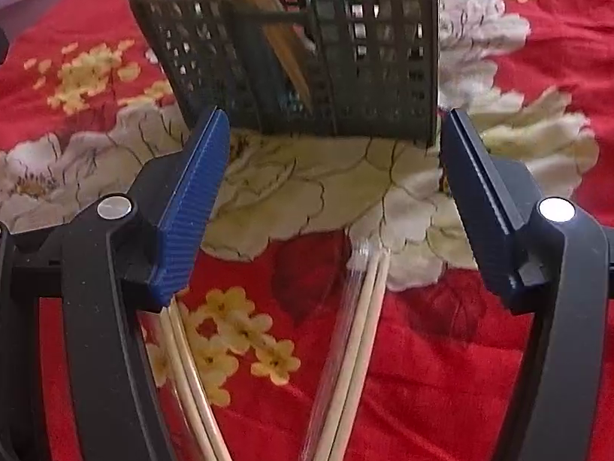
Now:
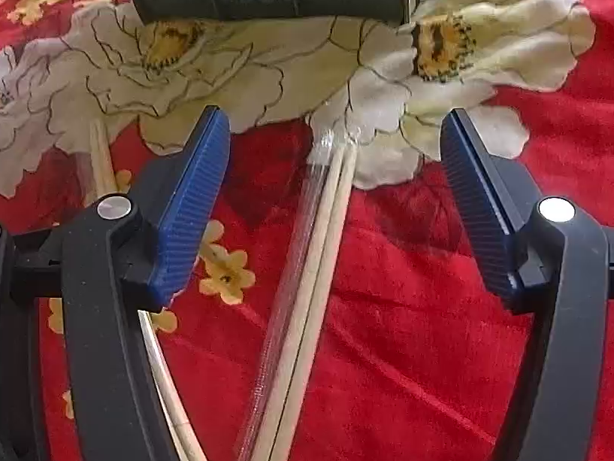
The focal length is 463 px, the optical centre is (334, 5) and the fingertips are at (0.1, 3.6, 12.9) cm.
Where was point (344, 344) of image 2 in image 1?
[376, 415]
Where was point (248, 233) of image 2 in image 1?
[294, 326]
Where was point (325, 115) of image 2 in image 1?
[363, 227]
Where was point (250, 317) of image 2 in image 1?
[296, 395]
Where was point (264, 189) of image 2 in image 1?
[309, 289]
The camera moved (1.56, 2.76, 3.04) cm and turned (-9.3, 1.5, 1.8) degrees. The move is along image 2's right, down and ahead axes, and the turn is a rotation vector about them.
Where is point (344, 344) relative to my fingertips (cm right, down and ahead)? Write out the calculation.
Match in image 1: (376, 415)
Lens distortion: too large to triangulate
Depth ~ 12.9 cm
Right of the camera ~ 0.3 cm
Down from the camera ~ 11.8 cm
Offset = (right, down, depth) - fingertips = (0.3, 11.8, 12.9) - (0.1, 3.6, 12.9) = (0.2, 8.2, 0.0) cm
Between the fingers? no
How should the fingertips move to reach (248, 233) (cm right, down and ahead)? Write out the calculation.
Match in image 1: (294, 326)
Lens distortion: too large to triangulate
Depth ~ 16.8 cm
Right of the camera ~ -3.5 cm
Down from the camera ~ 9.2 cm
Offset = (right, down, depth) - fingertips = (-3.5, 9.2, 16.8) - (0.1, 3.6, 12.9) = (-3.6, 5.6, 3.9) cm
Between the fingers? no
